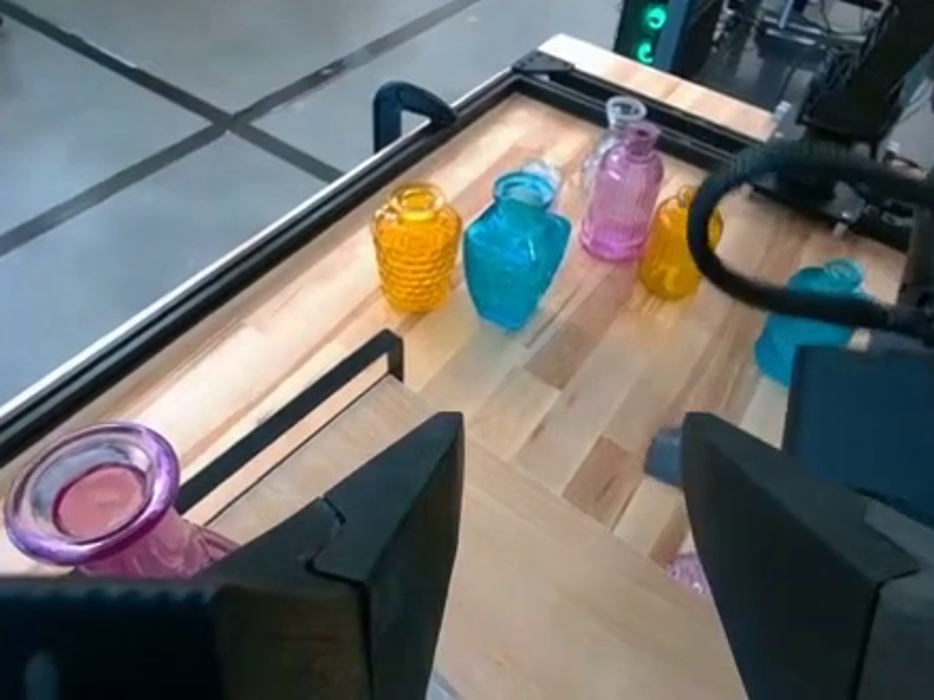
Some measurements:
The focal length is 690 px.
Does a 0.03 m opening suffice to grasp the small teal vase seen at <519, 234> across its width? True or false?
False.
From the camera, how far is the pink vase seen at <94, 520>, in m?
Approx. 0.148 m.
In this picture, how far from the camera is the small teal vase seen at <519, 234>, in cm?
Approx. 51.7 cm.
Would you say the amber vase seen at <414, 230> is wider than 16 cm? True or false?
False.
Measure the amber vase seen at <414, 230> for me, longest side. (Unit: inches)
Approx. 4.1 in.
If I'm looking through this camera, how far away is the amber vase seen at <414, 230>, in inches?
Approx. 20.9 in.
